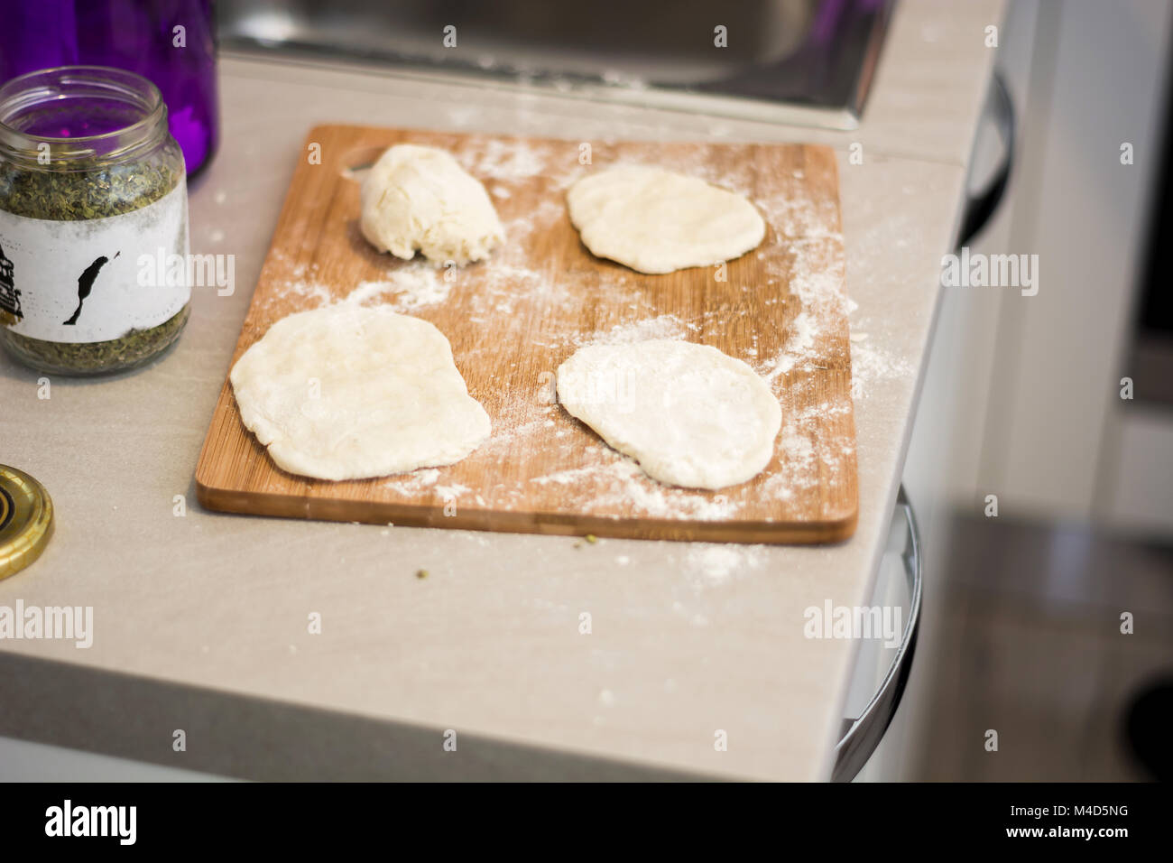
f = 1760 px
Operator: Give me the range from the camera to the wooden cutting board. (Unit: m)
Robot: Approx. 0.838m.
